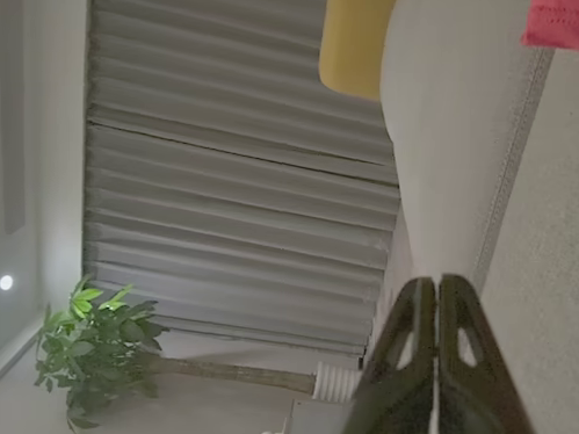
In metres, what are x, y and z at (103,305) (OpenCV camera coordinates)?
(-1.071, 0.535, 3.724)

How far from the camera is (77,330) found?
3.598 metres

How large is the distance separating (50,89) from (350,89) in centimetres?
198.0

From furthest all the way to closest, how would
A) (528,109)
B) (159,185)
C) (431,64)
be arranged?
1. (159,185)
2. (431,64)
3. (528,109)

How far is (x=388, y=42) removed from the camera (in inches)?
92.18

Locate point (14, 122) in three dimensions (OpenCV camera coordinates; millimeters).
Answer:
(-1551, -540, 3794)

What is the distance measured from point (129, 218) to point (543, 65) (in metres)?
3.927

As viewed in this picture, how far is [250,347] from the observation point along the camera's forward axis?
4377 mm

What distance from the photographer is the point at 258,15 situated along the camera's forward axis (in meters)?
3.635

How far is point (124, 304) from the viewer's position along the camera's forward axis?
378.6 centimetres

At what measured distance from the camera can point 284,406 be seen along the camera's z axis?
12.059 ft

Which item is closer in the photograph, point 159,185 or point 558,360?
point 558,360

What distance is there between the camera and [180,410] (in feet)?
11.885

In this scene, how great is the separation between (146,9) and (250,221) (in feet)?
4.657

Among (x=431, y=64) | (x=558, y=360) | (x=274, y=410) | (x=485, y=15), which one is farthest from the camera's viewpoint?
(x=274, y=410)

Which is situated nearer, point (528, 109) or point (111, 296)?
point (528, 109)

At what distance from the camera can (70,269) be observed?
4338 millimetres

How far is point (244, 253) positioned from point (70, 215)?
1126mm

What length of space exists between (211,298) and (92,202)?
100.7 centimetres

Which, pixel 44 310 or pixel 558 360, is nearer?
pixel 558 360

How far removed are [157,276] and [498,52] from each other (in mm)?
3976

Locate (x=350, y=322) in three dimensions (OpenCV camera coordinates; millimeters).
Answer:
(453, 785, 4269)

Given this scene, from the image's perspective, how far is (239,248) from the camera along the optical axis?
418.5cm
